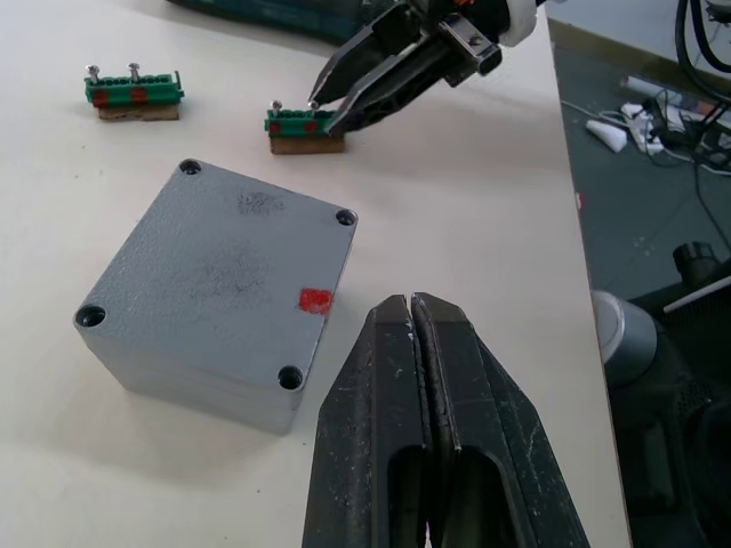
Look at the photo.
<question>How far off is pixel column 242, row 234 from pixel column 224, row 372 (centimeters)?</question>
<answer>Just about 4.9 cm.</answer>
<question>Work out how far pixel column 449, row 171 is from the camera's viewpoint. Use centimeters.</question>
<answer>Maybe 26.6 cm.</answer>
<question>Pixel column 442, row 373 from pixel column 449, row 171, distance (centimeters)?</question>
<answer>21.4 cm</answer>
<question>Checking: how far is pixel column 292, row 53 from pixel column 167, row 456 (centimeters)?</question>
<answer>Just about 25.8 cm.</answer>
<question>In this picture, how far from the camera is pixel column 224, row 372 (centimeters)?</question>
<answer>Close to 12.9 cm.</answer>
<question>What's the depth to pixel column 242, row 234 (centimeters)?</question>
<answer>It's roughly 15.5 cm from the lens.</answer>
